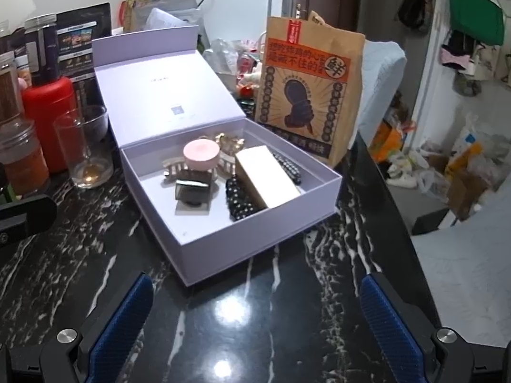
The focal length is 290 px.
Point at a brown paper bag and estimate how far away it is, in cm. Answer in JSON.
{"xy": [309, 93], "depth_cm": 43.5}
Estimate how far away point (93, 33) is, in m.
0.44
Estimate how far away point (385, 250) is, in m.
0.34
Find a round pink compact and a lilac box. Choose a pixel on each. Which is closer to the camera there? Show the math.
Round pink compact: pixel (200, 153), depth: about 38.9 cm
Lilac box: pixel (163, 97), depth: about 46.6 cm
Compare the depths: 38.9 < 46.6
Closer: round pink compact
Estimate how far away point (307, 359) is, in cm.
22.7
